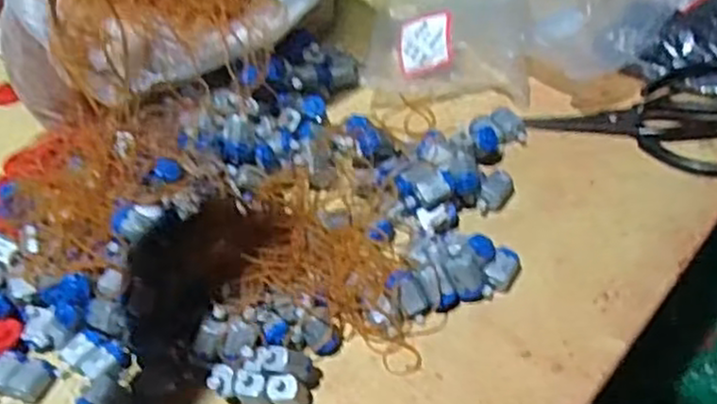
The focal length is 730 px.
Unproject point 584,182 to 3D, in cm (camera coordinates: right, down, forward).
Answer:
(16.5, -1.3, 53.9)

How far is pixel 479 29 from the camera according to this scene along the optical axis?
0.62m

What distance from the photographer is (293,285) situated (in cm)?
46.2

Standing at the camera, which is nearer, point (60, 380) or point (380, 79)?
point (60, 380)

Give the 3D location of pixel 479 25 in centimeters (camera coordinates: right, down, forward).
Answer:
(9.8, -14.1, 61.5)

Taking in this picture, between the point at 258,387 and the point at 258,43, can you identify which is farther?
the point at 258,43

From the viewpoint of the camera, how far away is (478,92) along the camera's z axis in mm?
627

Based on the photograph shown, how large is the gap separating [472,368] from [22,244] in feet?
1.02

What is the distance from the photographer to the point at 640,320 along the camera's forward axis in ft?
1.48

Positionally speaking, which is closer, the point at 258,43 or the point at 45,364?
the point at 45,364

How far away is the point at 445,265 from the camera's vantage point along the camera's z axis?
1.538ft

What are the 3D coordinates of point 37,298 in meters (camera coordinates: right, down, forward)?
(-0.215, 0.065, 0.487)

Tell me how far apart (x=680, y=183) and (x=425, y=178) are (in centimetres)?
18.3

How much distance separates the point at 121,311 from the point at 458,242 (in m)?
0.22

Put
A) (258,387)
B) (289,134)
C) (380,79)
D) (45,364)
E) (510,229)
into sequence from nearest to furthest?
(258,387)
(45,364)
(510,229)
(289,134)
(380,79)

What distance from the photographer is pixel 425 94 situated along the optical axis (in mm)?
629

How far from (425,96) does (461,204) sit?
13.0 cm

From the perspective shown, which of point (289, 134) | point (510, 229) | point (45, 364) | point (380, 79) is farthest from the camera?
point (380, 79)

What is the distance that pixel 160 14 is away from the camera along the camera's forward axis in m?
0.56

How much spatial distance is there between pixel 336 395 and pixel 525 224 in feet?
0.60

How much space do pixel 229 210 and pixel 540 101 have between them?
0.27 meters

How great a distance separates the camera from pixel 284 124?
583 mm

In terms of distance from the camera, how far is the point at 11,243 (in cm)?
49.8
